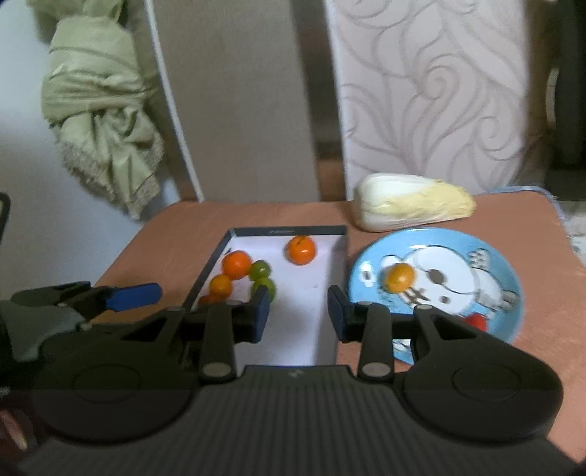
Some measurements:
**Question:** The blue plate is how far from the camera? Don't guess: give not visible if it isn't shown.
**Answer:** 0.249 m

**Question:** Check if point (250, 350) is closer to camera than point (470, 117).
**Answer:** Yep

**Question:** Between point (361, 208) and point (159, 288), how far is it?
**Answer:** 0.272 m

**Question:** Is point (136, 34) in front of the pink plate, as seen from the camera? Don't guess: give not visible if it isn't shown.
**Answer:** not visible

